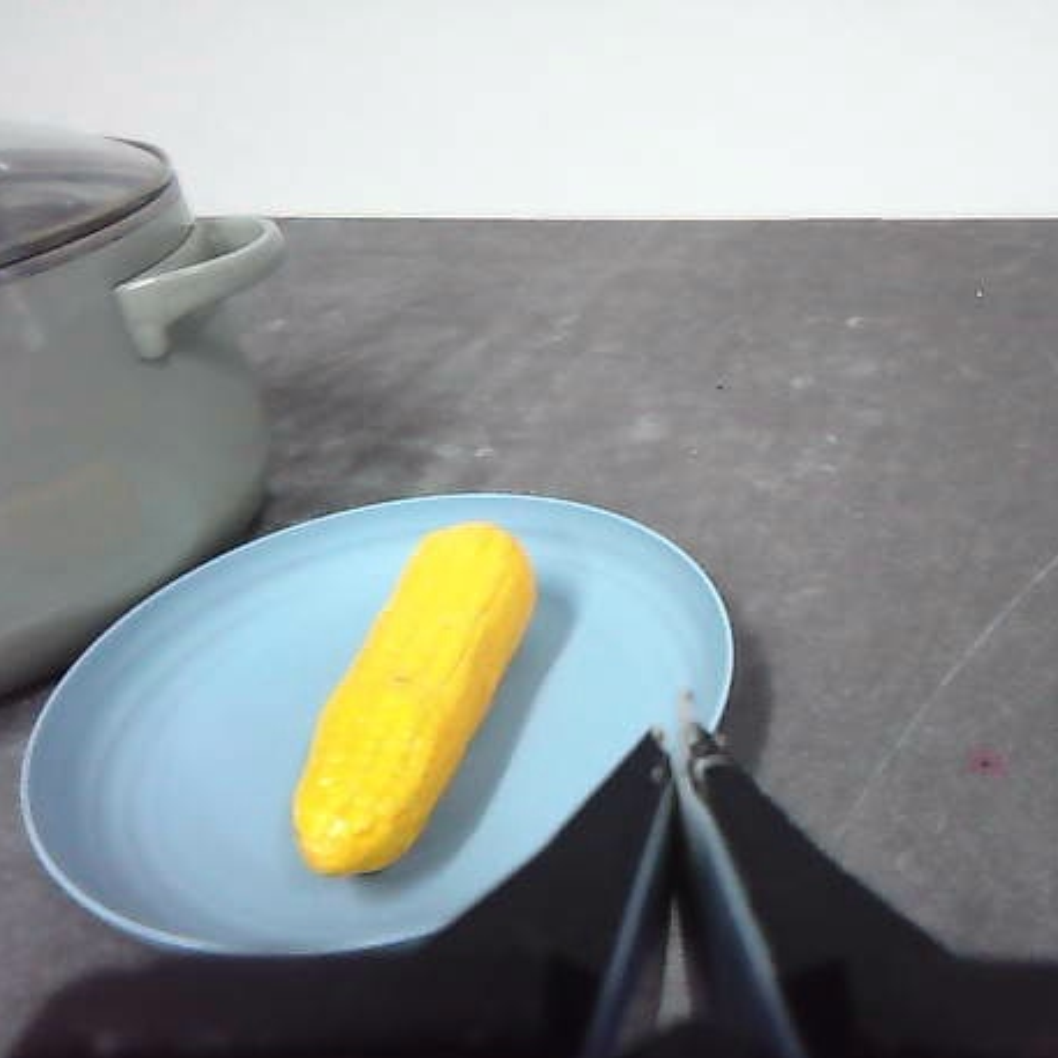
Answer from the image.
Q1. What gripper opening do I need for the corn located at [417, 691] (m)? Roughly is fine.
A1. It's about 0.04m across.

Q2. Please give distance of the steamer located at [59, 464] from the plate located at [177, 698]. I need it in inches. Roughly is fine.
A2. approx 3in

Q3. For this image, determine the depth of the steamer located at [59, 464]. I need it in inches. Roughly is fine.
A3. About 12in.

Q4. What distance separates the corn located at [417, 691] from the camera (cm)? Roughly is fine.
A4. Maybe 28cm.

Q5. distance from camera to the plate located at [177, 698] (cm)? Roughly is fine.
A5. It's 33cm away.

